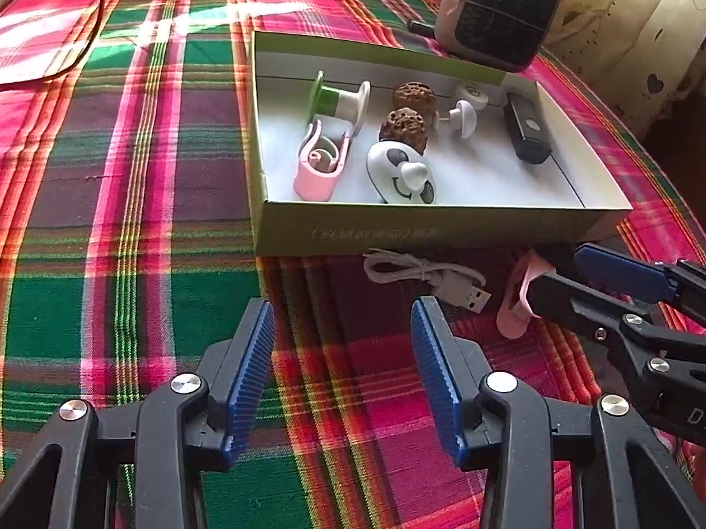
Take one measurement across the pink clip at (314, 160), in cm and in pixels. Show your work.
True span ≈ 2.3 cm
Edges: (298, 155), (342, 170)
Apparent span = √((342 − 298)² + (170 − 155)²) = 46 px
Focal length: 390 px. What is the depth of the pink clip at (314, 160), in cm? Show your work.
Distance from the camera = focal length × true span / apparent span = 390 × 2.3 / 46 = 19.5 cm
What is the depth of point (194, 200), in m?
0.177
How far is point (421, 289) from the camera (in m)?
0.178
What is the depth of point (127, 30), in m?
0.262
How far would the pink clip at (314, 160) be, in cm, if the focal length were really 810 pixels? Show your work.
Distance from the camera = focal length × true span / apparent span = 810 × 2.3 / 46 = 40.5 cm
